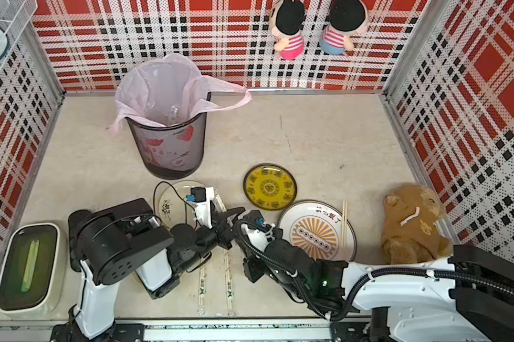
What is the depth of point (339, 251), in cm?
87.1
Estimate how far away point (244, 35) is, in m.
1.120
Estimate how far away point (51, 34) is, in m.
1.094
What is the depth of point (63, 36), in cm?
110.0
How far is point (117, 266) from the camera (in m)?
0.481
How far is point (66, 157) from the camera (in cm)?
107.6
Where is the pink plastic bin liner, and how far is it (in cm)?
(171, 90), 98.7 cm
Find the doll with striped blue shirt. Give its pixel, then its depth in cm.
(348, 17), 93.9 cm
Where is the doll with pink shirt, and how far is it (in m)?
(288, 16), 0.962 m
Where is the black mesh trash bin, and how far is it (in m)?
(169, 152), 0.891 m
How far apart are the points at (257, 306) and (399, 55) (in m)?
0.907
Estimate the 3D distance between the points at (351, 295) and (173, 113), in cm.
66.3
